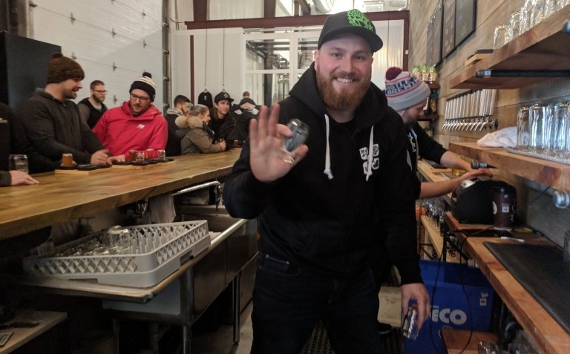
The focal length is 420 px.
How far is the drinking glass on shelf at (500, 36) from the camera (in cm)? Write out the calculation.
Edge pixels: (501, 24), (499, 48)
True size: about 10.5 cm
Size in pixels = sqrt((501 - 499)^2 + (48 - 24)^2) = 24 px
Distance = focal length * true size / size in pixels = 420 * 10.5 / 24 = 183.8 cm
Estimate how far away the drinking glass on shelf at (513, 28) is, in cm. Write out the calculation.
Edge pixels: (513, 12), (512, 39)
True size: about 10.8 cm
Size in pixels = sqrt((513 - 512)^2 + (39 - 12)^2) = 27 px
Distance = focal length * true size / size in pixels = 420 * 10.8 / 27 = 168.0 cm
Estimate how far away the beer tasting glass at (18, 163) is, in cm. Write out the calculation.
Edge pixels: (9, 163), (28, 163)
True size: about 10.0 cm
Size in pixels = 28 - 9 = 19 px
Distance = focal length * true size / size in pixels = 420 * 10.0 / 19 = 221.1 cm
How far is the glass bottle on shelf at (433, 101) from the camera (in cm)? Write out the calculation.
Edge pixels: (434, 89), (432, 114)
True size: about 25.7 cm
Size in pixels = sqrt((434 - 432)^2 + (114 - 89)^2) = 25 px
Distance = focal length * true size / size in pixels = 420 * 25.7 / 25 = 431.8 cm
